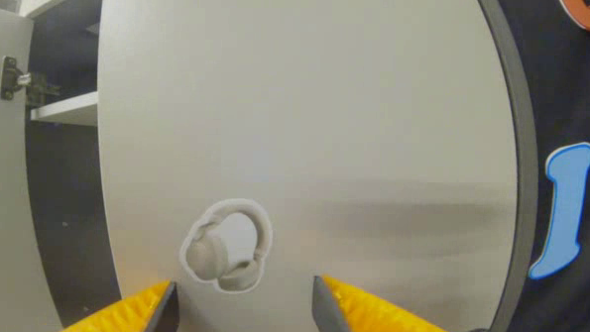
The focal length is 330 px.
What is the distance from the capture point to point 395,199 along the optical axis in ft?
0.492

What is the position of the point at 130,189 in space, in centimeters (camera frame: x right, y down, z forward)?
(-7.9, 1.4, 13.9)

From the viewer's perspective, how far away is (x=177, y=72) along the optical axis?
0.466ft

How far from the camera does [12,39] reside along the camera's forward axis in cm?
23.9

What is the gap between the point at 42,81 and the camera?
0.298 meters

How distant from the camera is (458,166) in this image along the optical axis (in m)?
0.153

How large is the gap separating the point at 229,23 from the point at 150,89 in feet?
0.186

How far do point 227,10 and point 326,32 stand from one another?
54mm

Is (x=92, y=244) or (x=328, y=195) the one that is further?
(x=92, y=244)

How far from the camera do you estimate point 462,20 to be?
0.520ft

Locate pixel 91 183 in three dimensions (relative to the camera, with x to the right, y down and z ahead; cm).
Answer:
(-30.4, 3.5, 40.8)

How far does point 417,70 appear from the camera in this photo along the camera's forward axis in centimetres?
15.3

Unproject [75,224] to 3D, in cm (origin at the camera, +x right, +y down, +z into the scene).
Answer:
(-30.5, 10.1, 36.5)

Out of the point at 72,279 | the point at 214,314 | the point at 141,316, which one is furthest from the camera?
the point at 72,279

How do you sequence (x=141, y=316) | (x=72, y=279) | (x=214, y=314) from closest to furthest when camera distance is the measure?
1. (x=141, y=316)
2. (x=214, y=314)
3. (x=72, y=279)

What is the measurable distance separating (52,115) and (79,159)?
0.109 m

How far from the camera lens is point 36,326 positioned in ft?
0.783

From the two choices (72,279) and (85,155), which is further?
(85,155)

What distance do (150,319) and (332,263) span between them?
0.087m

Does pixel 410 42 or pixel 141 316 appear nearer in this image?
pixel 141 316

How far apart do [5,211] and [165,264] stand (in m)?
0.270

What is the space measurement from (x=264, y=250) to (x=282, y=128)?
6.6 cm

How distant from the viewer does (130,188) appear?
0.139 m
